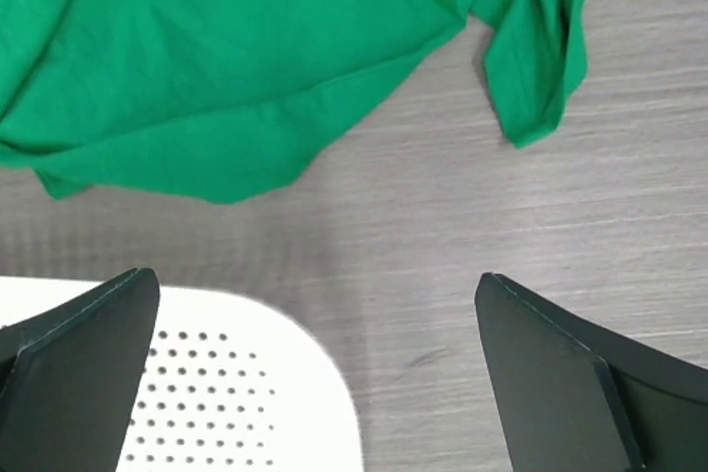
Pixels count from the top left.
What about the green cloth near (151, 32), within 0.1 metres of the jaw tips? (Y/N)
N.
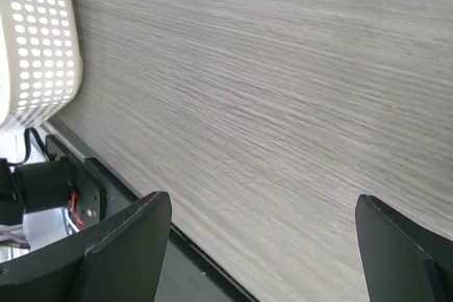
What about the white perforated basket near (15, 59), within 0.2 metres of the jaw tips? (Y/N)
N.
